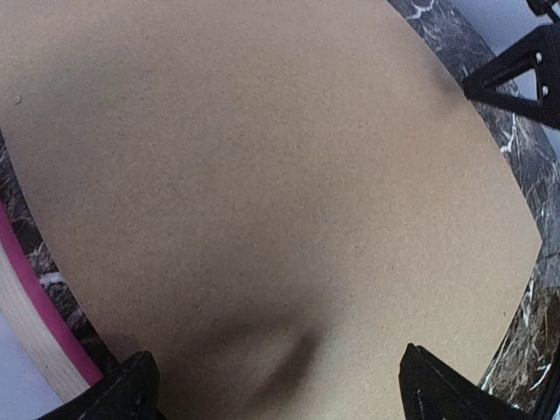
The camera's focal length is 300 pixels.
pixel <57, 150> depth (from camera): 11 centimetres.
sensor-to-pixel <191, 268> distance: 12 centimetres.
estimated 3D distance, pixel <57, 150> to pixel <191, 268>: 8 centimetres.
camera-to-pixel <127, 90> distance: 13 centimetres.
